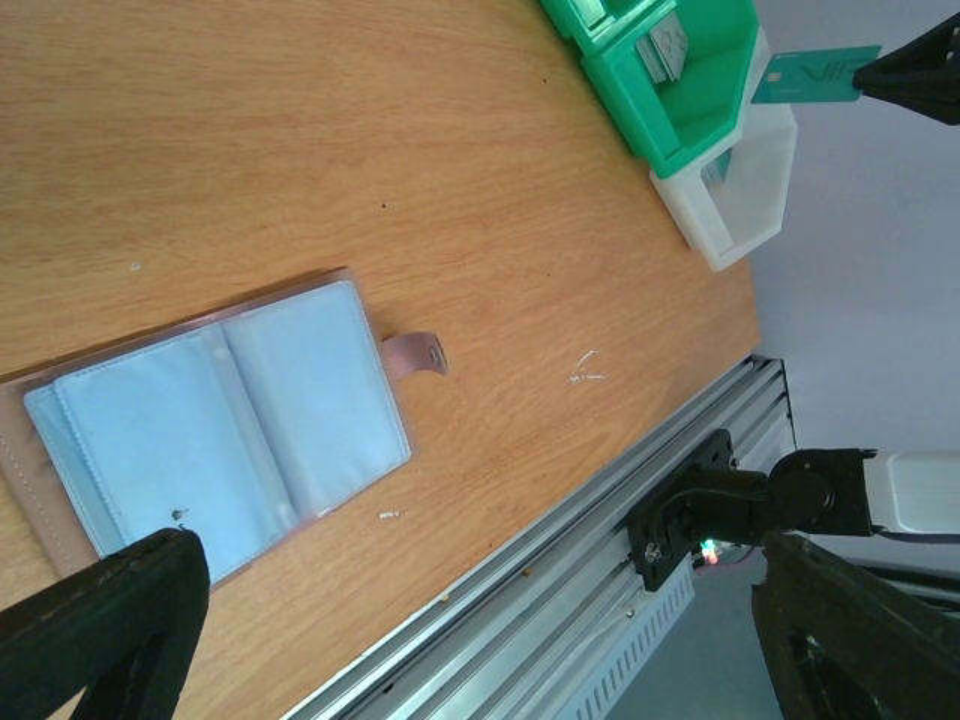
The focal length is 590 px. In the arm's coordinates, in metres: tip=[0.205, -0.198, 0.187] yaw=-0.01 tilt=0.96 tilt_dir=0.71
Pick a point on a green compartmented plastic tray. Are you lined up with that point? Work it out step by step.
Green compartmented plastic tray: pixel (668, 120)
Where the gripper would land if lowered straight down: (139, 485)
Offset right in the image ≈ 0.338 m
Offset up in the image ≈ 0.260 m
Image right, in the arm's axes = (cos(yaw), sin(yaw)) = (cos(-0.01), sin(-0.01)) = (1.000, -0.010)
Image up, in the arm's axes = (-sin(yaw), cos(yaw)) = (0.010, 1.000)
Move = offset right * image right + offset up * image up = 0.338 * (1.000, -0.010) + 0.260 * (0.010, 1.000) = (0.341, 0.257) m
Goal = tip + move = (0.205, -0.198) + (0.341, 0.257) = (0.546, 0.059) m
Distance to move = sqrt(0.341^2 + 0.257^2) = 0.427 m
Lined up (within 0.02 m)? 0.427 >= 0.02, so no
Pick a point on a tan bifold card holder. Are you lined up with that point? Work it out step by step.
Tan bifold card holder: pixel (228, 426)
Where the gripper would land if lowered straight down: (139, 485)
Offset right in the image ≈ 0.033 m
Offset up in the image ≈ 0.022 m
Image right, in the arm's axes = (cos(yaw), sin(yaw)) = (cos(-0.01), sin(-0.01)) = (1.000, -0.010)
Image up, in the arm's axes = (-sin(yaw), cos(yaw)) = (0.010, 1.000)
Move = offset right * image right + offset up * image up = 0.033 * (1.000, -0.010) + 0.022 * (0.010, 1.000) = (0.033, 0.022) m
Goal = tip + move = (0.205, -0.198) + (0.033, 0.022) = (0.238, -0.176) m
Distance to move = sqrt(0.033^2 + 0.022^2) = 0.040 m
Lined up (within 0.02 m)? 0.040 >= 0.02, so no
